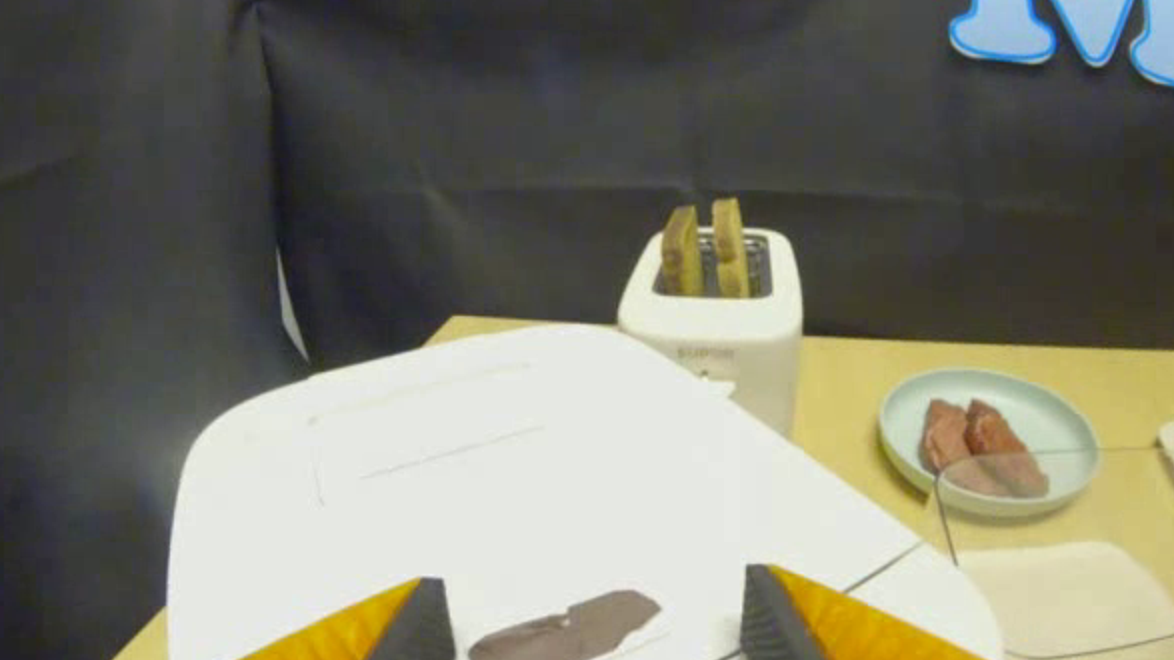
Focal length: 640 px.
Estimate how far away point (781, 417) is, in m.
0.450
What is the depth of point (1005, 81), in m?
0.528
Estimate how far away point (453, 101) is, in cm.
74.7
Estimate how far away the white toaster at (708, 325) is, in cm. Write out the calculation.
Actual span: about 12.3 cm
Endpoints: (619, 318), (799, 334)
Span in pixels = sqrt((799 - 619)^2 + (334 - 318)^2) = 181 px
Distance from the camera = focal length * actual span / span in pixels = 640 * 12.3 / 181 = 43.5 cm
